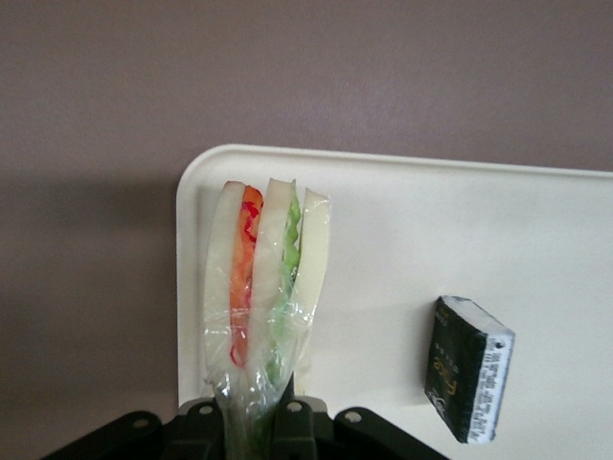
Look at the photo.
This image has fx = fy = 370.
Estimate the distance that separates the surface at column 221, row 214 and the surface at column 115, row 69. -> 123 mm
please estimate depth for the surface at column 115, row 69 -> 210 mm
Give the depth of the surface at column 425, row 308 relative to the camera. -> 264 mm
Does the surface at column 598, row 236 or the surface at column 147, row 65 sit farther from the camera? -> the surface at column 598, row 236
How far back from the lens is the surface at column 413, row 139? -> 239 mm
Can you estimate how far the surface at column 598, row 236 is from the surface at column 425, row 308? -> 139 mm
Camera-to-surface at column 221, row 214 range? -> 159 mm
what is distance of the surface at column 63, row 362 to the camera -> 241 mm
